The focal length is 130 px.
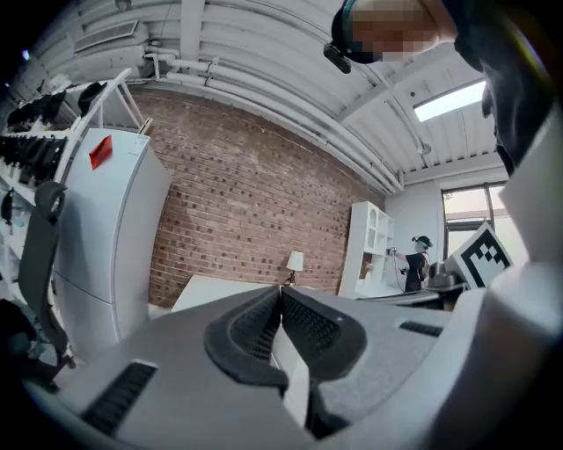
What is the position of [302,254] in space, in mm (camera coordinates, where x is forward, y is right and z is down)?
(1284, 207, 307)

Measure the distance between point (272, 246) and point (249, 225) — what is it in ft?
1.026

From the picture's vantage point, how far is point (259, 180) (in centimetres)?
128.2

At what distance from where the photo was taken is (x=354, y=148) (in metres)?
1.562

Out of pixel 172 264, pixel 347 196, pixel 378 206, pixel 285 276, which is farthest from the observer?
pixel 378 206

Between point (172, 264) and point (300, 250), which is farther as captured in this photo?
point (300, 250)

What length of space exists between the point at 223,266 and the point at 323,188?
4.787 ft

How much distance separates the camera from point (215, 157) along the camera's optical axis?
3.603ft

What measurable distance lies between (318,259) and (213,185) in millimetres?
1407

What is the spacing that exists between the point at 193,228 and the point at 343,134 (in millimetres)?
1829

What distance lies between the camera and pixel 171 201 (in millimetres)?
930

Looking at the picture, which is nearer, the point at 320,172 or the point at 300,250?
the point at 300,250

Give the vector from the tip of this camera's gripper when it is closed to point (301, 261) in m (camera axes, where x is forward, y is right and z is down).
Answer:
(1.153, 0.188, 0.320)

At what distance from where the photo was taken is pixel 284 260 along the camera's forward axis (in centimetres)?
137.4

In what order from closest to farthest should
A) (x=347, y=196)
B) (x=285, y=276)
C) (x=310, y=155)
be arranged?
1. (x=285, y=276)
2. (x=310, y=155)
3. (x=347, y=196)

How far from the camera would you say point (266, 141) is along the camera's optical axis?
4.375ft

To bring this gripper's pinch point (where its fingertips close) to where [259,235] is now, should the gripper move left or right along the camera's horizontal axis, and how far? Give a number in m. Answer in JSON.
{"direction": "left", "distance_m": 0.222}

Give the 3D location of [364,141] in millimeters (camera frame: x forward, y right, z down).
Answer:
(1717, 1327, -1303)

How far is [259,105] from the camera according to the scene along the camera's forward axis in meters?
1.100

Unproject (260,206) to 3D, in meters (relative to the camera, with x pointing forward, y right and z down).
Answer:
(1.282, -0.199, -0.162)

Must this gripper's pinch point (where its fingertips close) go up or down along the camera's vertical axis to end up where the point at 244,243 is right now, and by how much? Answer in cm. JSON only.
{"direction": "down", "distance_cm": 13.7}

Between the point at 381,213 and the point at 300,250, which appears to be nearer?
the point at 300,250

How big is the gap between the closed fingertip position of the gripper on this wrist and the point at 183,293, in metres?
0.874

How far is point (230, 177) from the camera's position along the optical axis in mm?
1159

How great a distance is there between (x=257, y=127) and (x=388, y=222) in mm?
2424

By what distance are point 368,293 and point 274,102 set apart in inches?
95.44

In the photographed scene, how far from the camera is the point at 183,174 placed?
976mm
